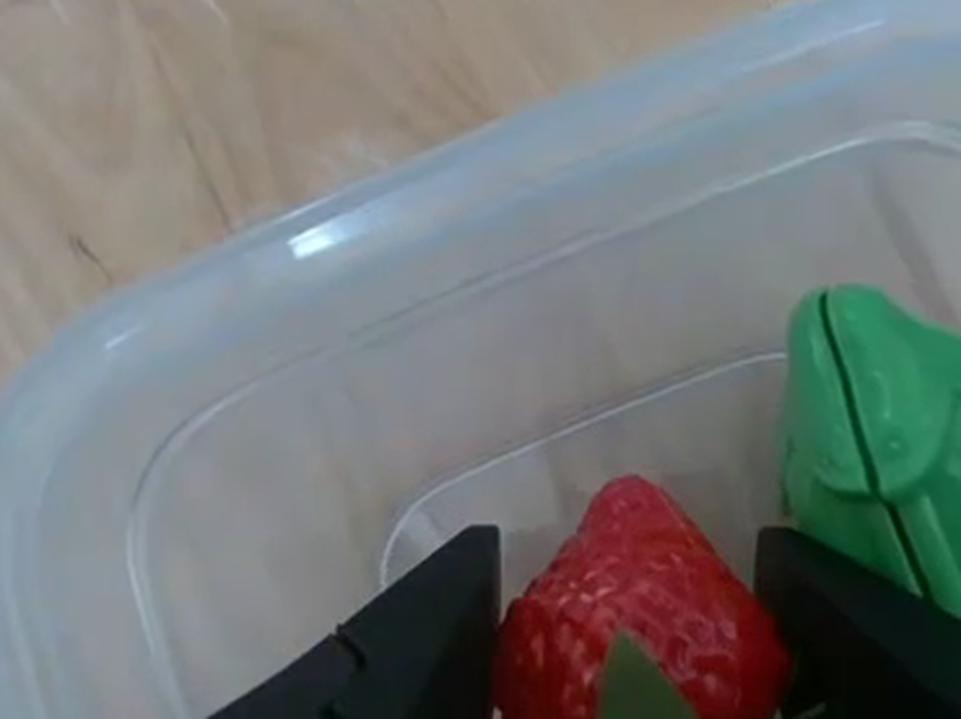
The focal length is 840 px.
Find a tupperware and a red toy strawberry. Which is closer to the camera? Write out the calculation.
Tupperware: at (484, 338), depth ≈ 13.0 cm
Red toy strawberry: at (640, 665), depth ≈ 8.4 cm
Comparison: 8.4 < 13.0
Answer: red toy strawberry
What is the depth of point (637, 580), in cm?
9.0
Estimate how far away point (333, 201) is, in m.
0.136
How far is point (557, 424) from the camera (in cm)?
12.7
